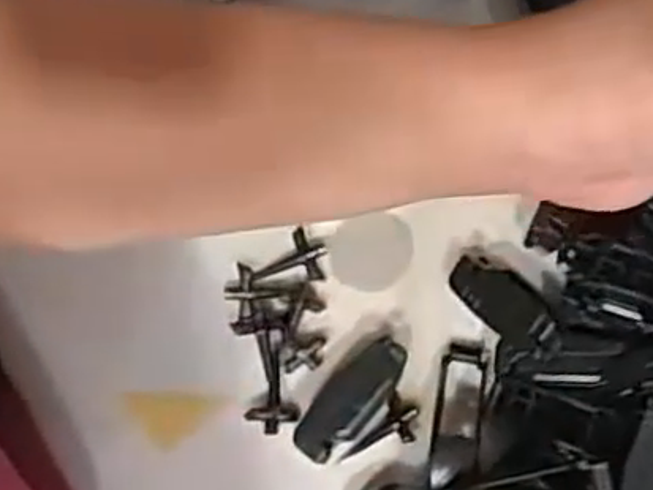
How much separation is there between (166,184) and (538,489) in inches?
5.92

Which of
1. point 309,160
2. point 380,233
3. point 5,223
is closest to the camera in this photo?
point 309,160

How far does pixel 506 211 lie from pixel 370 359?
79mm

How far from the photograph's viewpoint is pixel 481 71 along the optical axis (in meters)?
0.23

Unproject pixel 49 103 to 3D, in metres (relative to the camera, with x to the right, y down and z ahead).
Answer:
(-0.070, -0.037, 0.277)

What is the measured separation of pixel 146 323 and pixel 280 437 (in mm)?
62

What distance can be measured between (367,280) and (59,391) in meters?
0.11

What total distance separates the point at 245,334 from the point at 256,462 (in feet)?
0.15

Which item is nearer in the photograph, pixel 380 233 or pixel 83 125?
pixel 83 125

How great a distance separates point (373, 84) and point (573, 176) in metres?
0.06

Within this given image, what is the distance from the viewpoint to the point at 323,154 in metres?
0.26

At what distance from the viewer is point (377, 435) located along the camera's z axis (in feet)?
1.15

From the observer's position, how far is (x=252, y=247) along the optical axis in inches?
14.72

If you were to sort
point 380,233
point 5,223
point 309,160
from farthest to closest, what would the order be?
point 380,233, point 5,223, point 309,160

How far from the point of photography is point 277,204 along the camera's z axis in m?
0.28

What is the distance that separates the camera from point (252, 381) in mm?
362

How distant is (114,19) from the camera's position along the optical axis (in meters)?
0.28

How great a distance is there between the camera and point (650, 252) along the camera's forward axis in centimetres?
31.9

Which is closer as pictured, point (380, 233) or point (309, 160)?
point (309, 160)

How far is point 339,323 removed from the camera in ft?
1.21

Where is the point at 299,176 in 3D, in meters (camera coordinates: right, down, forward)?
(-0.006, -0.018, 0.269)

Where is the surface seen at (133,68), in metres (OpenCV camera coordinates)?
(-0.049, -0.046, 0.272)
